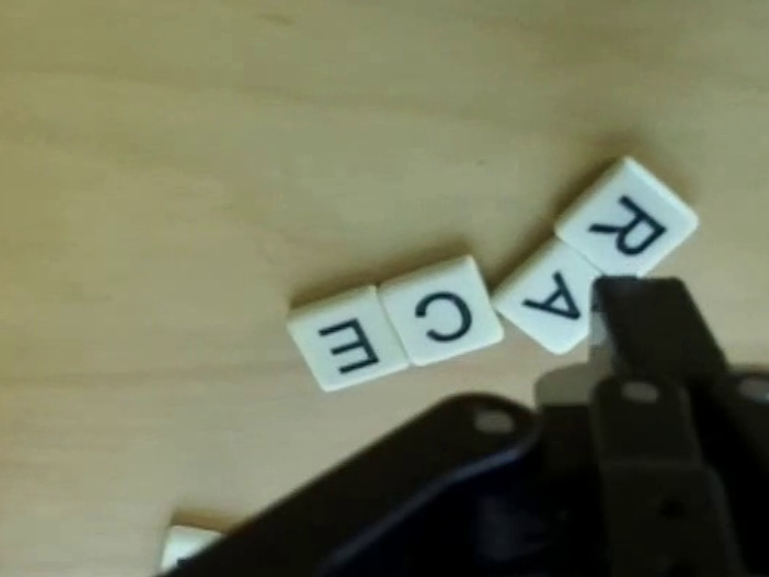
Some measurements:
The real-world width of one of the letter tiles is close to 19 mm.
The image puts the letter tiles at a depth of 194 mm.
